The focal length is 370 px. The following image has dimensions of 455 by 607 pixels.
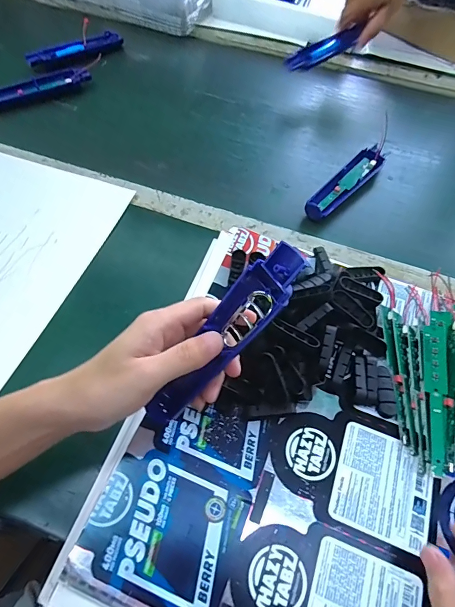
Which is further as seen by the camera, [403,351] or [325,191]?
[325,191]

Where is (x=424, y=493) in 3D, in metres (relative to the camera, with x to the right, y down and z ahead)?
(0.167, 0.161, 0.314)

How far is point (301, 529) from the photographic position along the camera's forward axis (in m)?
0.296

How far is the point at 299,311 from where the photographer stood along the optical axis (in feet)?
1.192

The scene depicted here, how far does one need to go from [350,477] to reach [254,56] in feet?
2.406

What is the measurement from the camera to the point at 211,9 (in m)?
0.737

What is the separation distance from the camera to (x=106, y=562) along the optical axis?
0.277 metres

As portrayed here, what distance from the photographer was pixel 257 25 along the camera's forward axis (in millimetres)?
724

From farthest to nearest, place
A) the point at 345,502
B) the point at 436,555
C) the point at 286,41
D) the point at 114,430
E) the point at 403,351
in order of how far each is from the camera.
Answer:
the point at 286,41 > the point at 403,351 > the point at 114,430 > the point at 345,502 > the point at 436,555

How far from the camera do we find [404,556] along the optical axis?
29.1 cm

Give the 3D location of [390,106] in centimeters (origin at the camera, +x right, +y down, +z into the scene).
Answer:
(27.9, -33.6, 63.4)

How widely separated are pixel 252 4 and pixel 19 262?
67.9 centimetres

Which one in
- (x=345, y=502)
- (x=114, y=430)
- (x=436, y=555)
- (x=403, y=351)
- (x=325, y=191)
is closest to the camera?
(x=436, y=555)

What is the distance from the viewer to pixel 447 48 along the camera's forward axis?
67.5cm

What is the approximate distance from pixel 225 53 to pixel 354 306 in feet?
1.998

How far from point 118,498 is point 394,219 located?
467mm

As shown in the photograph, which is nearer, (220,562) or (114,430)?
(220,562)

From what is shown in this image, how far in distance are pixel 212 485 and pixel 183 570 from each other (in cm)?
6.1

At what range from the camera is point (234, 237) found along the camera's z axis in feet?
1.443

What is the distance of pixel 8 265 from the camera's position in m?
0.426

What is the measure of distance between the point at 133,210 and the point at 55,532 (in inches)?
13.90

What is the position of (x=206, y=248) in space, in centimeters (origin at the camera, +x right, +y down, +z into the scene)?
(-2.5, -6.6, 44.9)

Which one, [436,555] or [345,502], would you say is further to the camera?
[345,502]
